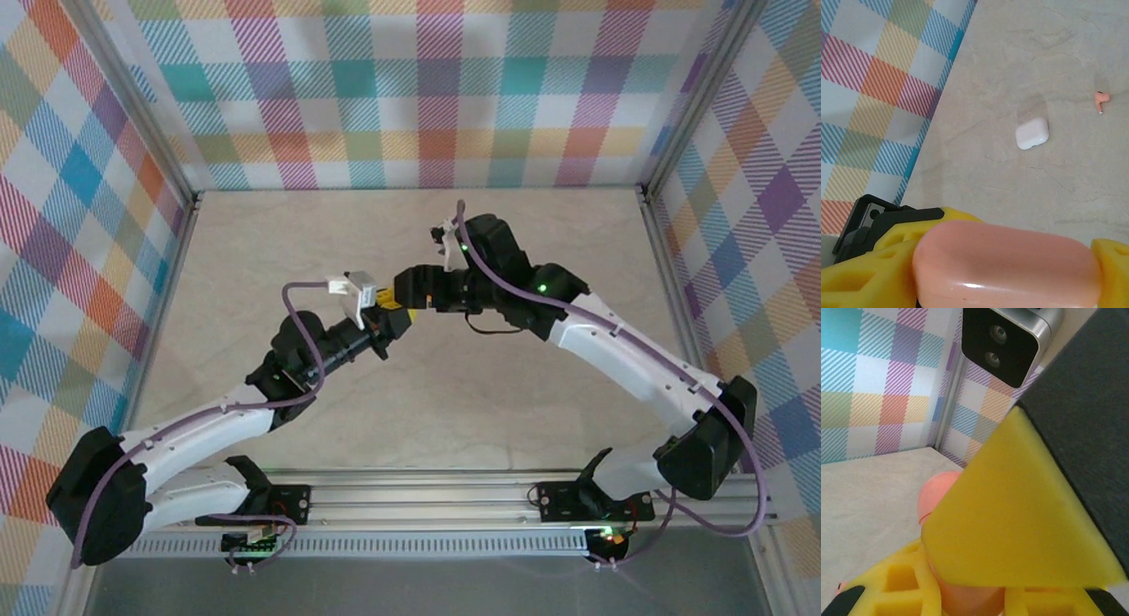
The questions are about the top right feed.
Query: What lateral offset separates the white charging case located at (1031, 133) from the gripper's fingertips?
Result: Right 0.046 m.
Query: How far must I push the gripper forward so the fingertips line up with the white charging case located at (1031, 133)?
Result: 0.325 m.
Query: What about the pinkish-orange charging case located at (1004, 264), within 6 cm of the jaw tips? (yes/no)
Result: Yes.
